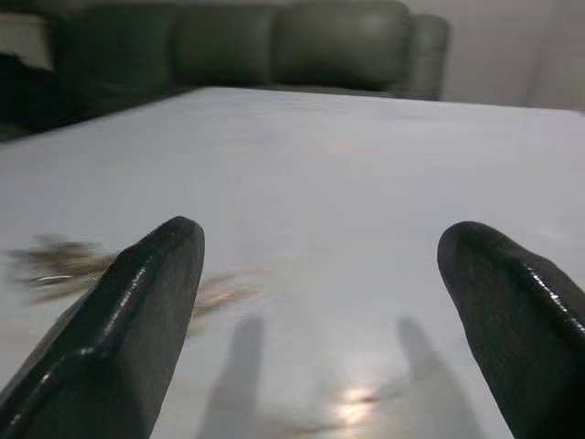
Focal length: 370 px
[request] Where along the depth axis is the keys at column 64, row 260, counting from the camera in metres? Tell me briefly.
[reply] About 0.233 m from the camera.
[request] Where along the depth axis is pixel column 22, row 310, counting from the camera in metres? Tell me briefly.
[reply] About 0.196 m from the camera.
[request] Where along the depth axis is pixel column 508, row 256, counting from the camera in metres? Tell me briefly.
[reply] About 0.074 m from the camera.
